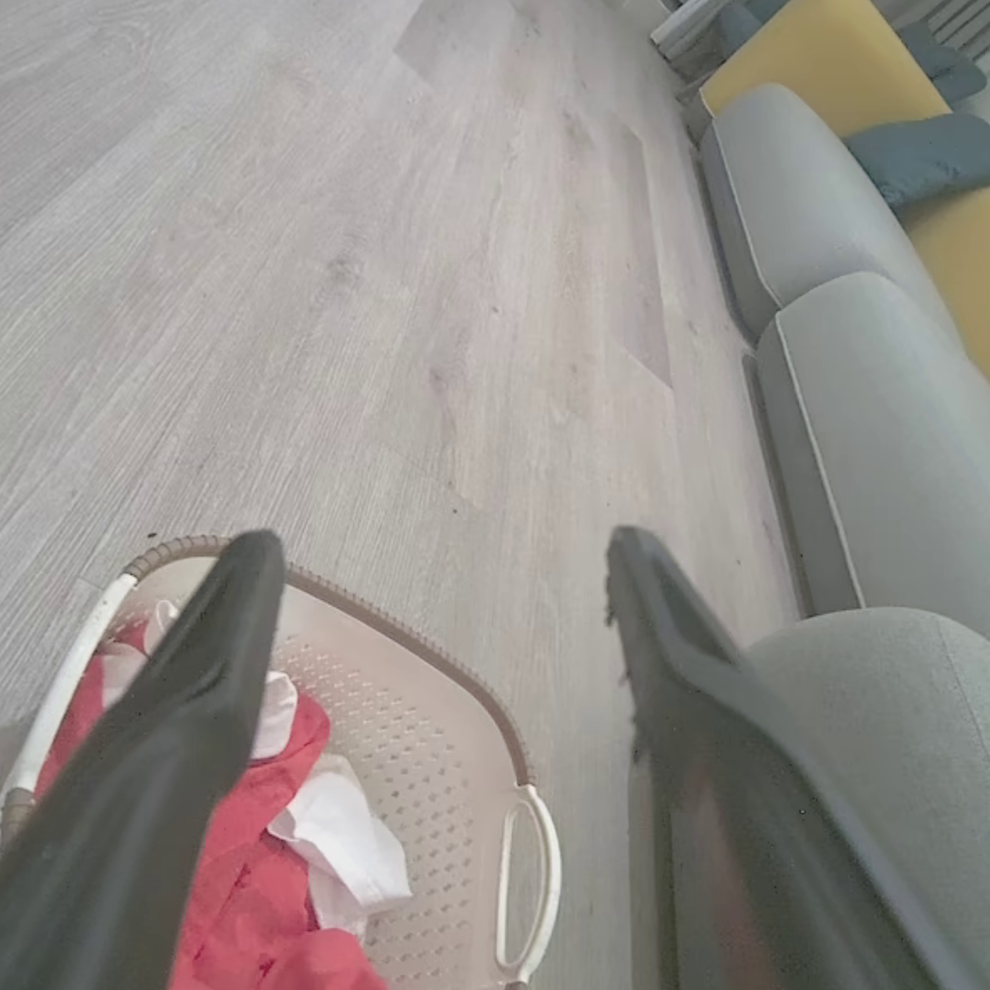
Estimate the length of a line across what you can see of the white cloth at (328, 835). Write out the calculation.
Actual span ≈ 9.2 cm
Opposite edges: (299, 790), (377, 911)
Span in pixels = √((377 − 299)² + (911 − 790)²) = 144 px
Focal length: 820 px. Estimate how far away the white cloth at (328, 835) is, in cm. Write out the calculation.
Depth = focal length × actual span ÷ span in pixels = 820 × 9.2 ÷ 144 = 52.4 cm
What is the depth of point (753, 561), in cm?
136.0
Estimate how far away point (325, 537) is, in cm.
75.3
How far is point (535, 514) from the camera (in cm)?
101.0
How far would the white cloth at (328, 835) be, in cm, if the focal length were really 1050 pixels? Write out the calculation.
Depth = focal length × actual span ÷ span in pixels = 1050 × 9.2 ÷ 144 = 67.1 cm
